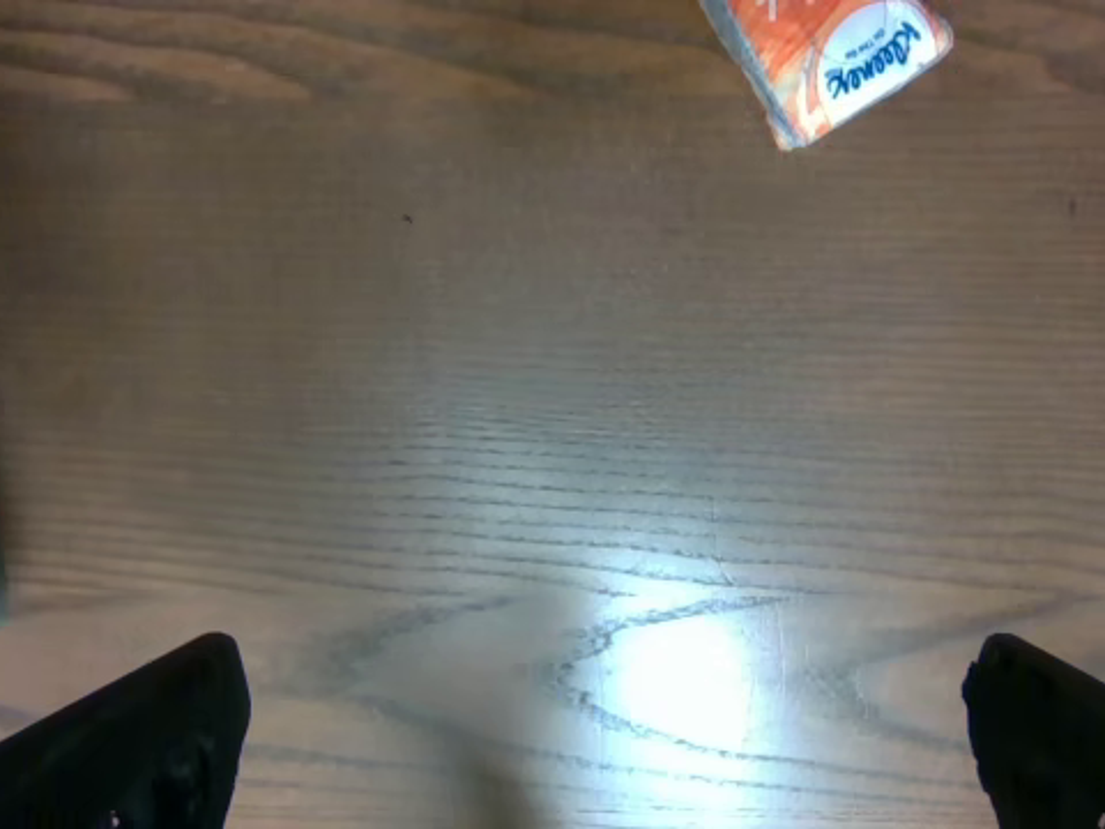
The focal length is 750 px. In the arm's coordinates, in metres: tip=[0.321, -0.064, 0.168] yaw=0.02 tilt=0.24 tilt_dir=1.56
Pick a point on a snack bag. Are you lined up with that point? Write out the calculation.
Snack bag: pixel (827, 54)
Going straight down, the gripper lands at: (594, 402)
Error right in the image ≈ 0.066 m
Error up in the image ≈ 0.110 m
Image right, in the arm's axes = (cos(yaw), sin(yaw)) = (cos(0.02), sin(0.02)) = (1.000, 0.020)
Image up, in the arm's axes = (-sin(yaw), cos(yaw)) = (-0.020, 1.000)
Move = error right * image right + error up * image up = 0.066 * (1.000, 0.020) + 0.110 * (-0.020, 1.000) = (0.064, 0.111) m
New position = tip + move = (0.321, -0.064) + (0.064, 0.111) = (0.385, 0.047) m
Length of the move = sqrt(0.064^2 + 0.111^2) = 0.128 m
Lined up (within 0.02 m)? 0.128 >= 0.02, so no
